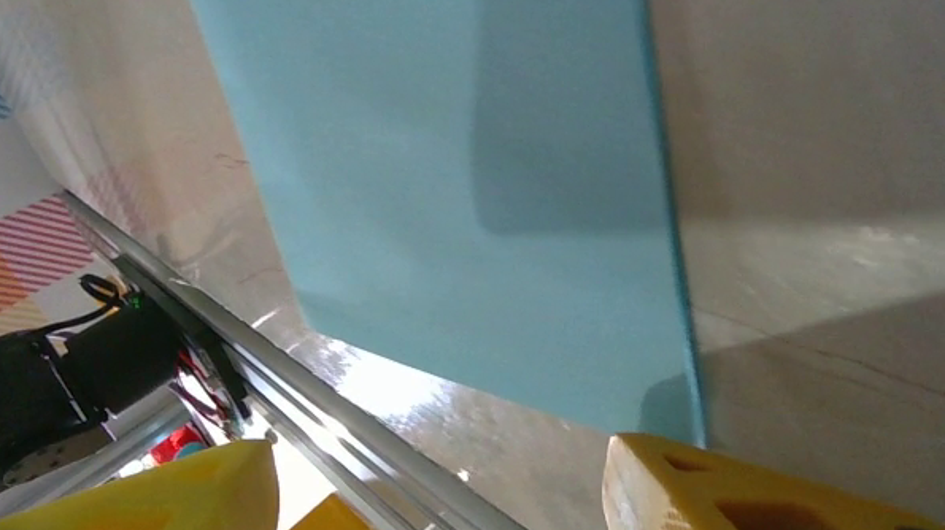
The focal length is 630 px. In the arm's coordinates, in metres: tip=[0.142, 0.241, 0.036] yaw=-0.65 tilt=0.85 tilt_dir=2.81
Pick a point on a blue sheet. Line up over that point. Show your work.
Blue sheet: pixel (421, 19)
Spot straight below the gripper: (562, 363)
Error right in the picture ≈ -0.031 m
Error up in the picture ≈ 0.053 m
Picture right, in the arm's axes = (cos(yaw), sin(yaw)) = (cos(-0.65), sin(-0.65)) = (0.796, -0.605)
Picture up, in the arm's axes = (-sin(yaw), cos(yaw)) = (0.605, 0.796)
Move = error right × picture right + error up × picture up = -0.031 × (0.796, -0.605) + 0.053 × (0.605, 0.796) = (0.007, 0.061) m
New position = tip + move = (0.142, 0.241) + (0.007, 0.061) = (0.149, 0.302) m
Length of the move = √(0.007² + 0.061²) = 0.061 m
Lined up already (within 0.02 m)? 0.061 ≥ 0.02, so no
